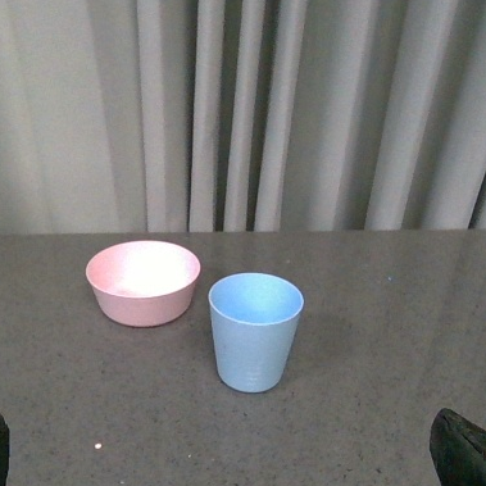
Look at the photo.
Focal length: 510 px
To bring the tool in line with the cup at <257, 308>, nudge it right.
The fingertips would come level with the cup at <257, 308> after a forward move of 32 cm.
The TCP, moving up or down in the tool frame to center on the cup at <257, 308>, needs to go 16 cm down.
